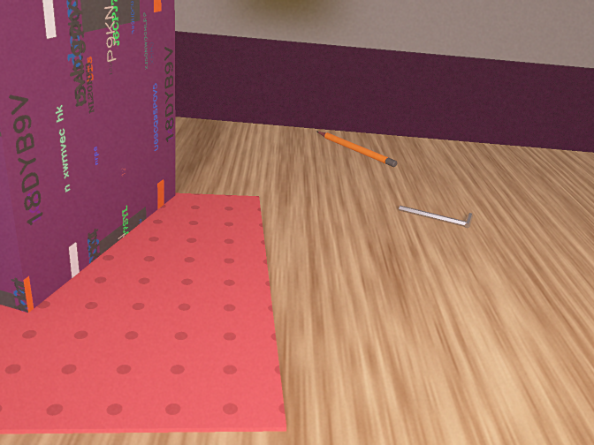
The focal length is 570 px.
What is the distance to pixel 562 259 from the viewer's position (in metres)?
0.47

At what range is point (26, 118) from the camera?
30.0 centimetres

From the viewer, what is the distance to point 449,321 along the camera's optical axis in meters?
0.38

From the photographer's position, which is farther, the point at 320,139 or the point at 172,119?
the point at 320,139

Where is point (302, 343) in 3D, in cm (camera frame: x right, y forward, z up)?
(0.3, 34.2, -7.3)

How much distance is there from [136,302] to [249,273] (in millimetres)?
82

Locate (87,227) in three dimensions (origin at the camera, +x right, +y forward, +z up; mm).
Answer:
(-141, 377, -3)

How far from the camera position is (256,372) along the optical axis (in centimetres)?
31.2

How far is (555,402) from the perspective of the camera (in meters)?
0.32

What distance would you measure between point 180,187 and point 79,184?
6.57 inches

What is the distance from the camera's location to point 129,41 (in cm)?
37.8

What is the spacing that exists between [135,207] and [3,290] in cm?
12.4

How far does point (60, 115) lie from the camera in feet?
1.07

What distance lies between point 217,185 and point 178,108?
7.732 feet

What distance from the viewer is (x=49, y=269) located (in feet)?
1.14
